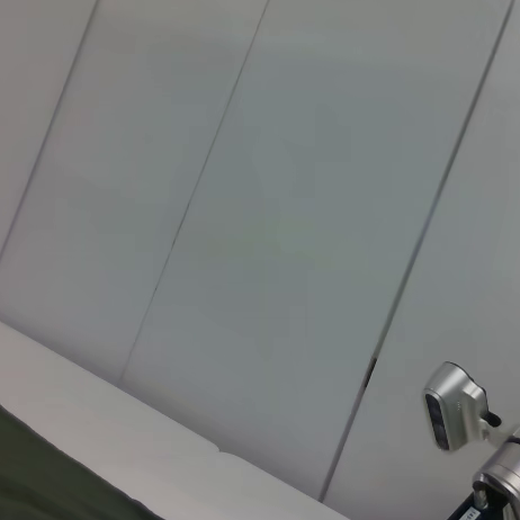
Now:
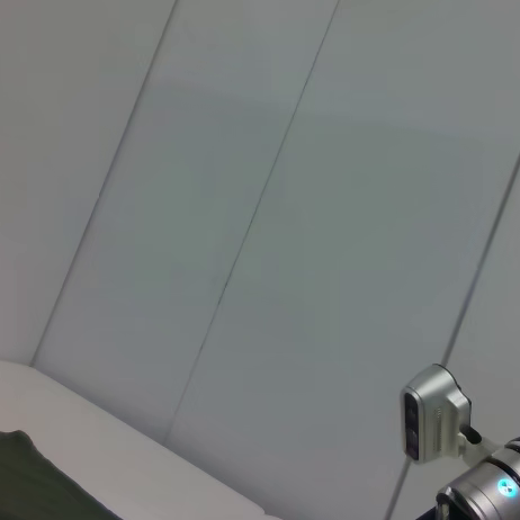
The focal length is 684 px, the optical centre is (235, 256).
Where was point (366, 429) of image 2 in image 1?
[319, 367]
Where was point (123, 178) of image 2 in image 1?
[72, 115]
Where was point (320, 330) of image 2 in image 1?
[275, 271]
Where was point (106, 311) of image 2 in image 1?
[57, 253]
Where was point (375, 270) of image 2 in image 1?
[330, 211]
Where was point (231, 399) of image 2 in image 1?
[185, 340]
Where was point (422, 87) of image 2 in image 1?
[381, 22]
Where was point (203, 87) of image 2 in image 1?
[155, 18]
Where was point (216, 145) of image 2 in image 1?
[169, 81]
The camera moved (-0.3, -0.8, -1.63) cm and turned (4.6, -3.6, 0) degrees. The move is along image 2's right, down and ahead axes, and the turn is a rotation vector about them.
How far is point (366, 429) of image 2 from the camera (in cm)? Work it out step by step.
Same point in image 1: (319, 367)
Lens distortion: small
Without the rotation = (319, 367) rotated by (-4.6, 3.6, 0) degrees = (365, 426)
Disparity in y = 426 - 429 = -3 px, too small to triangulate
Depth: about 94.9 cm
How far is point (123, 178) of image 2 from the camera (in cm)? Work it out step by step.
Same point in image 1: (72, 115)
Lens distortion: small
Without the rotation = (72, 115) rotated by (-4.6, 3.6, 0) degrees = (119, 173)
Disparity in y = 173 - 178 = -5 px, too small to triangulate
Depth: about 127.4 cm
